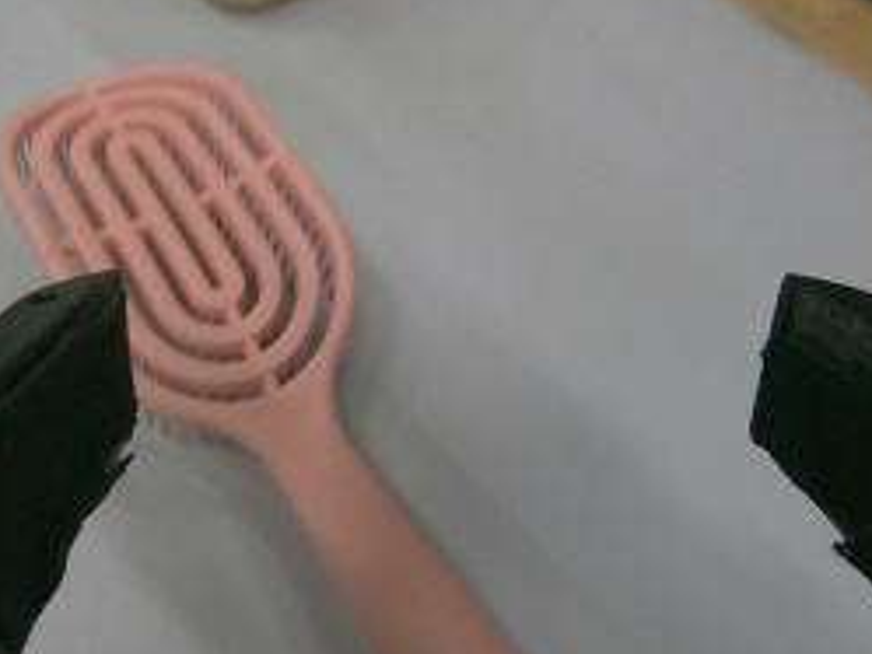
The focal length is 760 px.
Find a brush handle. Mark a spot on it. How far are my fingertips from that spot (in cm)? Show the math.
Where the fingertips would meet: at (426, 316), depth ≈ 11.2 cm
Brush handle: at (436, 645), depth ≈ 16.1 cm
Ahead = object depth − fingertip depth = 16.1 − 11.2 = 4.9 cm
Right of the fingertips ≈ 0.6 cm
Down from the fingertips ≈ 7.3 cm
Straight-line distance = √(ahead² + right² + down²) = √(4.9² + 0.6² + 7.3²) = 8.8 cm
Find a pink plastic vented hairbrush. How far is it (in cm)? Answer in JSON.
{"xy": [159, 187], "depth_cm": 20.9}
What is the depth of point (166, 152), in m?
0.210
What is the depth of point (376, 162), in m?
0.260
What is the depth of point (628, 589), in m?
0.200
